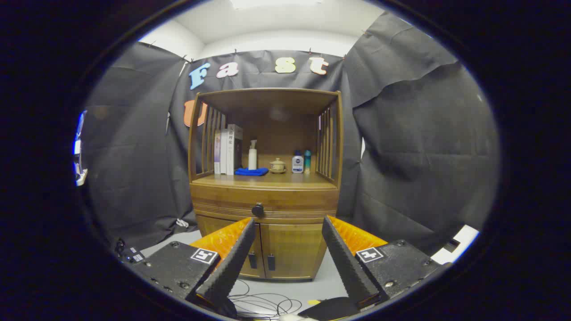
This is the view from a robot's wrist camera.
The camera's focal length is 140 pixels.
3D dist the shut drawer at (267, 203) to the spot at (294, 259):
35 centimetres.
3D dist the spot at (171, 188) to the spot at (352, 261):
146 centimetres.
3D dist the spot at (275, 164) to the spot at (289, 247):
45 centimetres.
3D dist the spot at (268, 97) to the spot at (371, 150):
81 centimetres.
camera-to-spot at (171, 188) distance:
96 centimetres.
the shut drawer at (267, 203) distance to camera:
45 centimetres.
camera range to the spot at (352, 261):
6 centimetres.
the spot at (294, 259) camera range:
49 centimetres.
